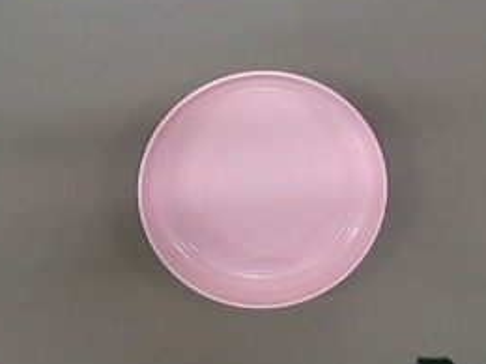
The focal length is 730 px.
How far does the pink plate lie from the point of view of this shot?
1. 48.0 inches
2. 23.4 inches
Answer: 2. 23.4 inches
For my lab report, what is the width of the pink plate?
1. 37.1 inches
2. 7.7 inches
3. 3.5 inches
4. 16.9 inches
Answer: 2. 7.7 inches
